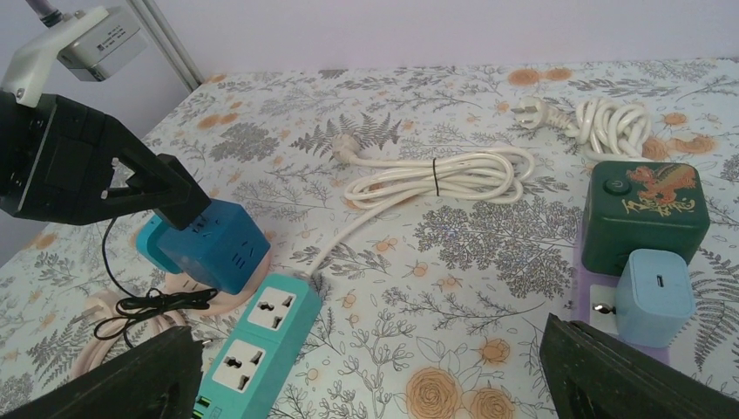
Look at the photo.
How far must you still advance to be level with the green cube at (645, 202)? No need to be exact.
about 13 cm
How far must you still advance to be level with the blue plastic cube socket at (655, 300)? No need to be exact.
about 9 cm
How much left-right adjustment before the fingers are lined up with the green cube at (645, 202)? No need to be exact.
right: 16 cm
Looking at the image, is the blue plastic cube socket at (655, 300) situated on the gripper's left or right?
right
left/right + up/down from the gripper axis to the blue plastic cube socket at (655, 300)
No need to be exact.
right: 15 cm and down: 6 cm
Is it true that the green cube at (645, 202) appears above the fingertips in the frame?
yes
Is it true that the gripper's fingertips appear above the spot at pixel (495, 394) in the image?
yes
